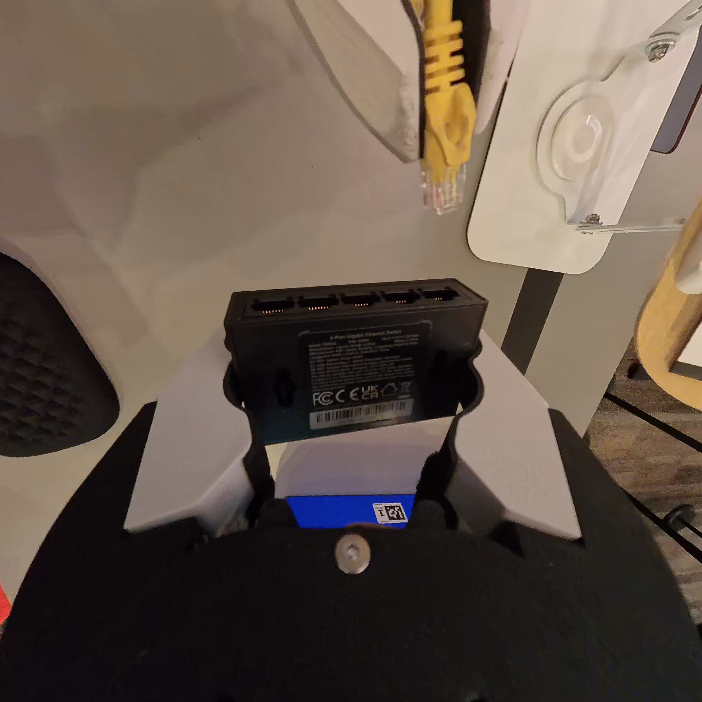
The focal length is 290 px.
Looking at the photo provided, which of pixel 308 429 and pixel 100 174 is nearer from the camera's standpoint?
pixel 308 429

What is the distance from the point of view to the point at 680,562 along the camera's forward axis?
235.4 cm

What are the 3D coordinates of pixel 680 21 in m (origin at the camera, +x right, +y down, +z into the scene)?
(0.244, -0.243, 0.218)

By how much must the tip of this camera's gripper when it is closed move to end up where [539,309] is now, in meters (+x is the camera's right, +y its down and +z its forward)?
(0.217, -0.034, 0.187)

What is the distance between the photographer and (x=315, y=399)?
0.336ft

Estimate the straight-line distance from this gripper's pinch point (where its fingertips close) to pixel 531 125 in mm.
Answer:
266

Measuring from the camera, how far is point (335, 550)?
0.165 ft

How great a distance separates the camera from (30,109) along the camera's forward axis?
20.4cm

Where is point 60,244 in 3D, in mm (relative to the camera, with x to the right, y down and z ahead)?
(-233, -86, 236)

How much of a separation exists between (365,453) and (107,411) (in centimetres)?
27.9

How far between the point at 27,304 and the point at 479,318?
33.0 cm

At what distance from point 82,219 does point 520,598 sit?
13.14 inches

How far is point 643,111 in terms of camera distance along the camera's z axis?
0.892 ft

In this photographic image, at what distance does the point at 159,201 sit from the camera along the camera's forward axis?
23.7 centimetres

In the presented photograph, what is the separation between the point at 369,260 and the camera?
0.28 m

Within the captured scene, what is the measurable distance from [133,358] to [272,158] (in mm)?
221

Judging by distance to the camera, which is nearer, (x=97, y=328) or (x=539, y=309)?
(x=97, y=328)

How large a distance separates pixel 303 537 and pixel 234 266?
25.9 centimetres

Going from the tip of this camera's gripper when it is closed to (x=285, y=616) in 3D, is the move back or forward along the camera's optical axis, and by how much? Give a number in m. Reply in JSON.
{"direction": "back", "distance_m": 0.110}

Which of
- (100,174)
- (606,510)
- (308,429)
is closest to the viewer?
(606,510)

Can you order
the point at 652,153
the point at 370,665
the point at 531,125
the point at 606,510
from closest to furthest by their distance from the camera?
the point at 370,665 < the point at 606,510 < the point at 531,125 < the point at 652,153

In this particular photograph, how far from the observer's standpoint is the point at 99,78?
0.20m

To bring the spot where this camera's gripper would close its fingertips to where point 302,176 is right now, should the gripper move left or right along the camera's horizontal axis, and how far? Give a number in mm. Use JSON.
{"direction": "left", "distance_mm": 41}

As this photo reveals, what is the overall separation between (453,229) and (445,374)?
22.8 centimetres

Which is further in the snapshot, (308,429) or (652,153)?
(652,153)

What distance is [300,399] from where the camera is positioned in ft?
0.33

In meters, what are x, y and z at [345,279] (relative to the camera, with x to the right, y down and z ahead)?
(-0.005, -0.070, 0.288)
